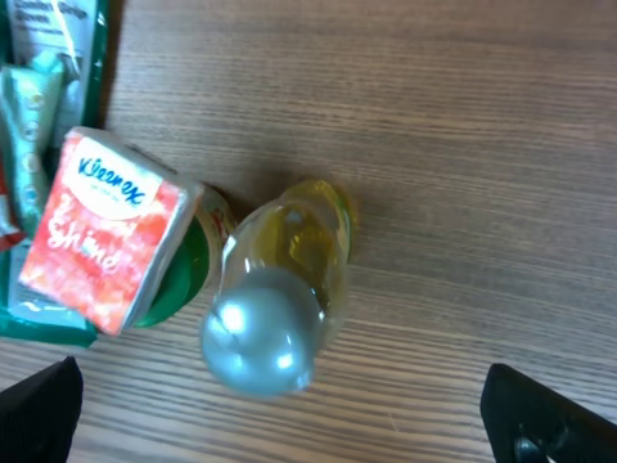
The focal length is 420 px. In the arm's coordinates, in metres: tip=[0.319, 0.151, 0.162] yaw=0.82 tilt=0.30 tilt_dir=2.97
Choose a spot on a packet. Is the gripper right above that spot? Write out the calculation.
Packet: pixel (121, 206)
Where the gripper would land: (287, 361)
Offset right in the image ≈ -0.075 m
Offset up in the image ≈ 0.030 m
Image right, in the arm's axes = (cos(yaw), sin(yaw)) = (cos(0.82), sin(0.82)) = (0.682, 0.731)
Image up, in the arm's axes = (-sin(yaw), cos(yaw)) = (-0.731, 0.682)
Move = offset right * image right + offset up * image up = -0.075 * (0.682, 0.731) + 0.030 * (-0.731, 0.682) = (-0.073, -0.034) m
Goal = tip + move = (0.319, 0.151) + (-0.073, -0.034) = (0.246, 0.117) m
Length of the move = sqrt((-0.073)^2 + (-0.034)^2) = 0.081 m
Lined up (within 0.02 m)? 0.081 >= 0.02, so no
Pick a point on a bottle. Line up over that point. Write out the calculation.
Bottle: pixel (275, 315)
Where the gripper would land: (287, 361)
Offset right in the image ≈ -0.002 m
Offset up in the image ≈ 0.011 m
Image right, in the arm's axes = (cos(yaw), sin(yaw)) = (cos(0.82), sin(0.82)) = (0.682, 0.731)
Image up, in the arm's axes = (-sin(yaw), cos(yaw)) = (-0.731, 0.682)
Move = offset right * image right + offset up * image up = -0.002 * (0.682, 0.731) + 0.011 * (-0.731, 0.682) = (-0.009, 0.006) m
Goal = tip + move = (0.319, 0.151) + (-0.009, 0.006) = (0.310, 0.157) m
Length of the move = sqrt((-0.009)^2 + 0.006^2) = 0.011 m
Lined up before moving (within 0.02 m)? 0.011 < 0.02, so yes
